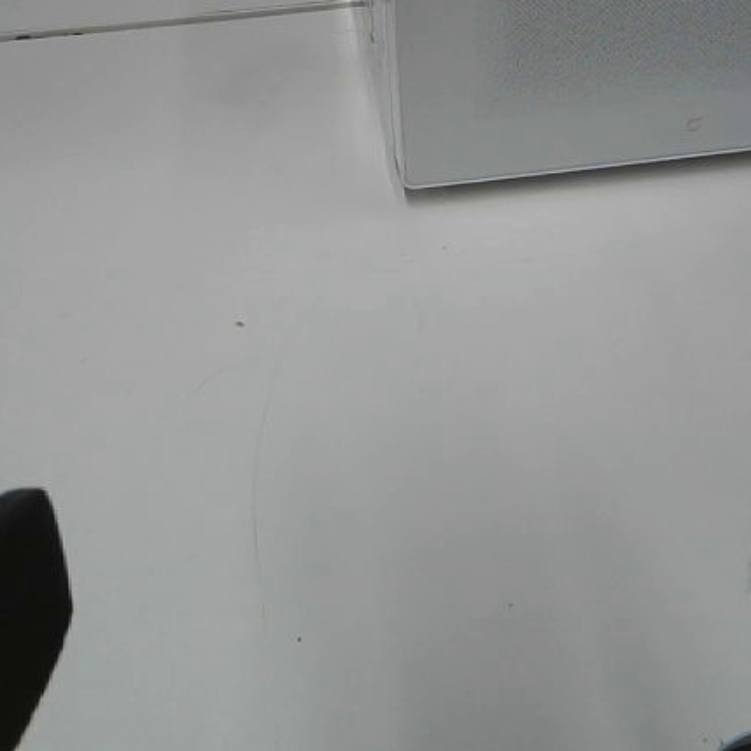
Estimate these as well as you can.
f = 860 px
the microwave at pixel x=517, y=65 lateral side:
right
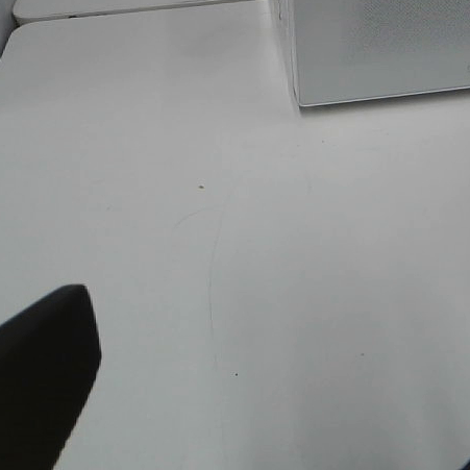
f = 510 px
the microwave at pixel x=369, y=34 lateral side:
right
